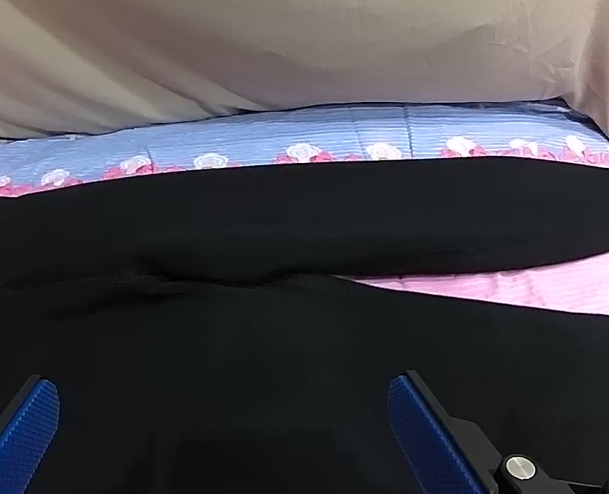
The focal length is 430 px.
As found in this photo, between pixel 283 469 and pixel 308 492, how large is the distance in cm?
1.9

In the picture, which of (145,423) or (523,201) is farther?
(523,201)

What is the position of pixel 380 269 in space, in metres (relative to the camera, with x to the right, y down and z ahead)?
(0.058, 0.017, 0.324)

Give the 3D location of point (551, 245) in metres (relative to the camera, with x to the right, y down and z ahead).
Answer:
(0.229, -0.003, 0.349)

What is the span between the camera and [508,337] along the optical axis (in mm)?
277

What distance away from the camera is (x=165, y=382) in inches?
9.56

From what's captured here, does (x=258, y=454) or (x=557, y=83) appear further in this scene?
(x=557, y=83)

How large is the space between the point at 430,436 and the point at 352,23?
15.22 inches

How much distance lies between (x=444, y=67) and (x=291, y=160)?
8.14 inches

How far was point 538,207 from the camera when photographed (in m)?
0.381

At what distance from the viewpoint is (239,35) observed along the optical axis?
38.6 cm

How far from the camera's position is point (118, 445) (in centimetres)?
21.0

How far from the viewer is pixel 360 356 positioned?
0.870ft

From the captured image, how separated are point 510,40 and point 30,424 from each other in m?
0.521

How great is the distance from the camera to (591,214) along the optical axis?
0.381m

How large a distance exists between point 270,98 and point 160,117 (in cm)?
14.2

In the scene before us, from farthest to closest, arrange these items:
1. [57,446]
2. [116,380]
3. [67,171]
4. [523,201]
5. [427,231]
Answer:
1. [67,171]
2. [523,201]
3. [427,231]
4. [116,380]
5. [57,446]

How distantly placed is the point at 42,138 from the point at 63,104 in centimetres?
8.8

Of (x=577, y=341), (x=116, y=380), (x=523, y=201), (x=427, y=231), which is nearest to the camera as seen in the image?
(x=116, y=380)

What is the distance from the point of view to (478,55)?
1.389 ft

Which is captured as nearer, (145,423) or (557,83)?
(145,423)

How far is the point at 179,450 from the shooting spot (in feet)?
0.698

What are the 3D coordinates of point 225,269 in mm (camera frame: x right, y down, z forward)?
(-56, 16, 301)
